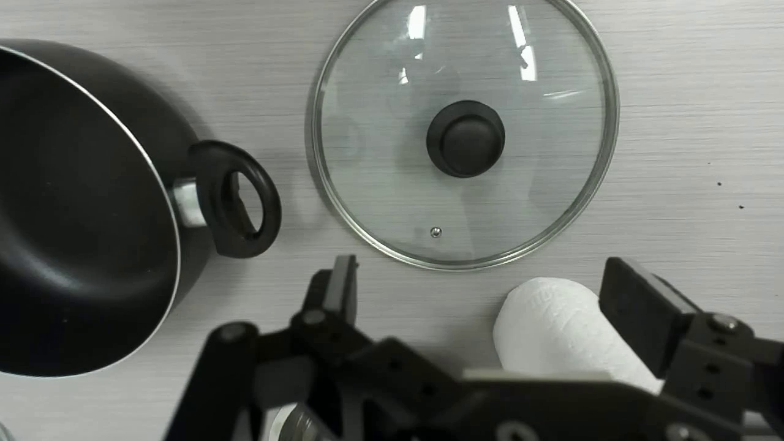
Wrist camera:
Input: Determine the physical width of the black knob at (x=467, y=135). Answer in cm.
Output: roughly 5.9 centimeters
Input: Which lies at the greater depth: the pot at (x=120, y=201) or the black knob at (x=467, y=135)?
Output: It's the pot.
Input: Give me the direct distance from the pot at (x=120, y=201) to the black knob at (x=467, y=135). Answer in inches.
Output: I'd say 12.5 inches.
